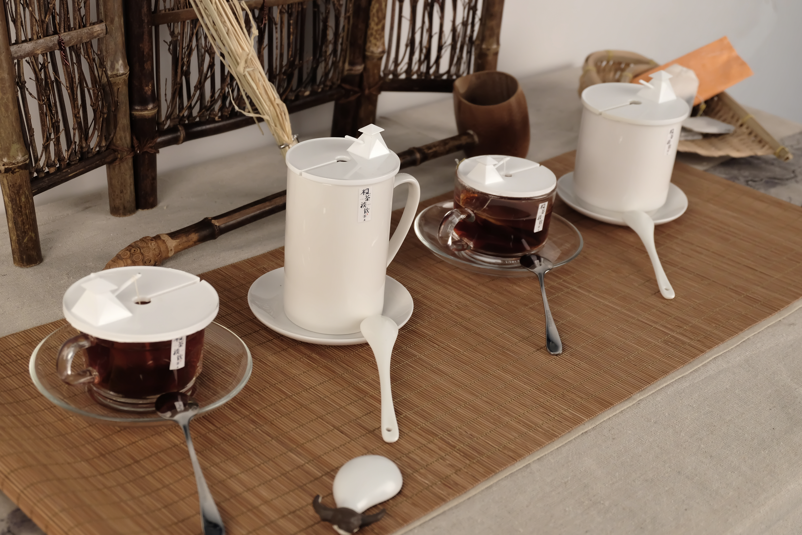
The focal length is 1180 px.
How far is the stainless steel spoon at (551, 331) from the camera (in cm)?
90.7
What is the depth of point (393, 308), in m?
0.862
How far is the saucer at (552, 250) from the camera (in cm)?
100.2
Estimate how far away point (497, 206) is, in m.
0.941
